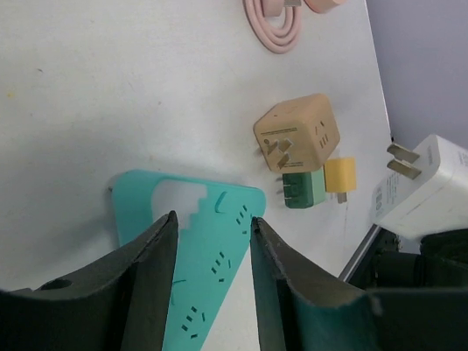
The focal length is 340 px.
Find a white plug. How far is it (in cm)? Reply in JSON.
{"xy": [443, 188], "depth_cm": 16.2}
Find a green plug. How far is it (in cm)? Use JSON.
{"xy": [304, 188], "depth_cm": 34.9}
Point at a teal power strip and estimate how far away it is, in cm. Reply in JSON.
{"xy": [213, 243], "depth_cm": 23.7}
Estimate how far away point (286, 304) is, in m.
0.067
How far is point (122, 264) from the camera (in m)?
0.089
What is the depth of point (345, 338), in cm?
4.4
